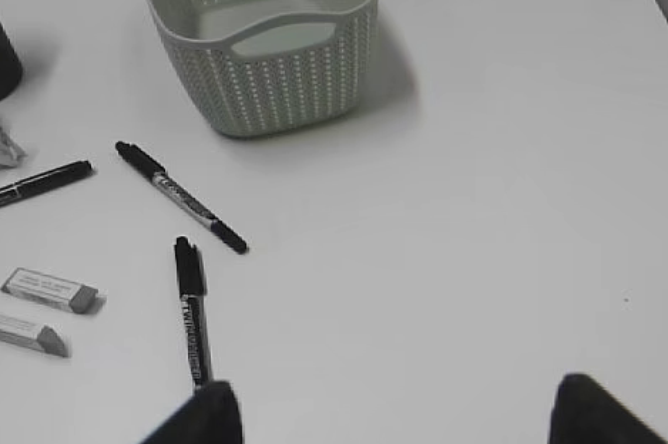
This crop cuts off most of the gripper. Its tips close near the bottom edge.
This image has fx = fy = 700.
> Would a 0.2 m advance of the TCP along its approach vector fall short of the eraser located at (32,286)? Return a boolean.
True
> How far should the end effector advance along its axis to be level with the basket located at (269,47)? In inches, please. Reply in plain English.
The remaining forward travel before the fingers are even with the basket located at (269,47) is 16.7 in.
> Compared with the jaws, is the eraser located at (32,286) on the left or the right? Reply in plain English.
To reach the eraser located at (32,286), the hand has to go left.
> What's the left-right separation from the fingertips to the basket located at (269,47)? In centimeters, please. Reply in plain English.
The TCP must translate sideways to align with the basket located at (269,47), by 8.4 cm to the left.
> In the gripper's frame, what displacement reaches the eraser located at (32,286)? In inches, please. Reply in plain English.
In the end effector's own frame, reaching the eraser located at (32,286) takes a move of 8.5 in to the left, 4.1 in down and 11.5 in forward.
